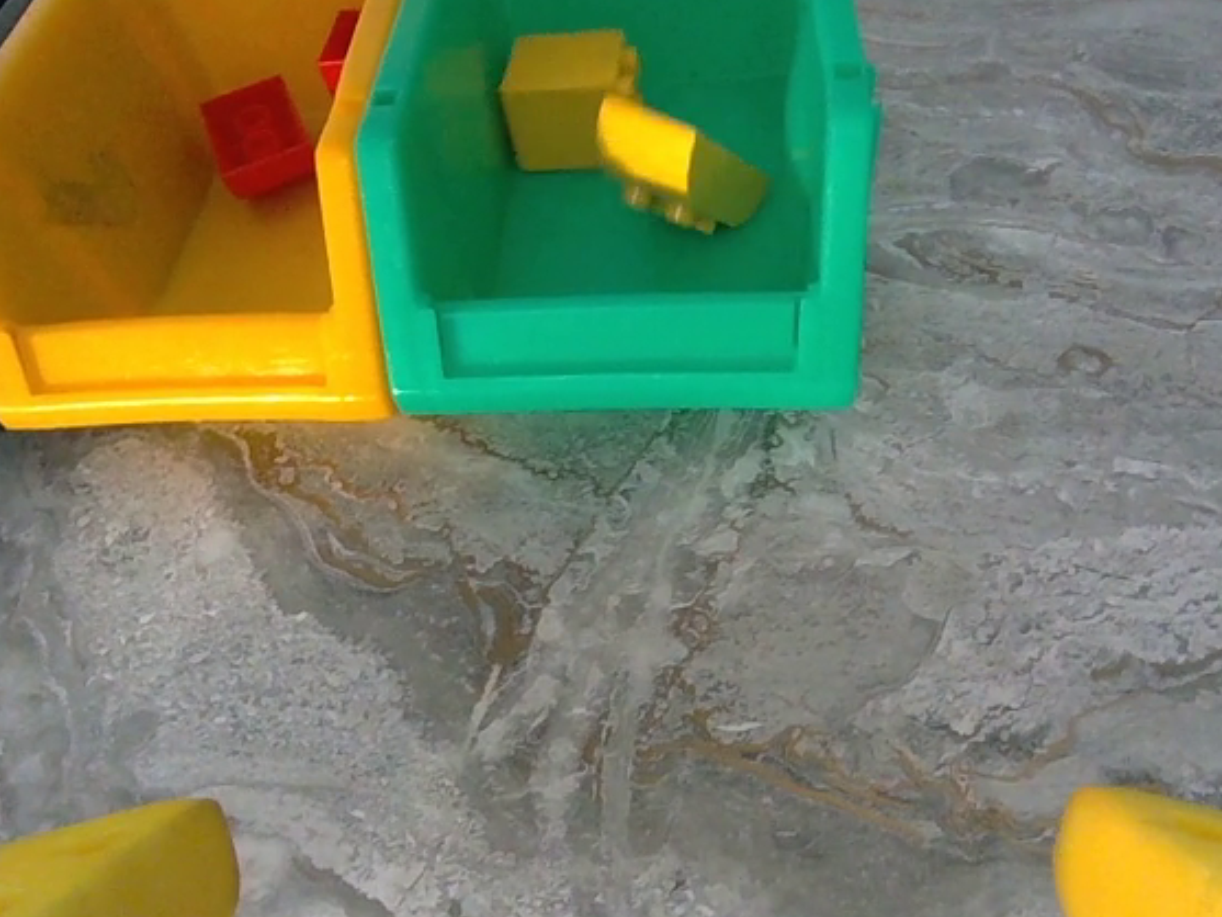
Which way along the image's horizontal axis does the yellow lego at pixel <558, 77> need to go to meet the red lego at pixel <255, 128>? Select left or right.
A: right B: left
B: left
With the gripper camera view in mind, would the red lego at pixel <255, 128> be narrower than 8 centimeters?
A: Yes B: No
A: Yes
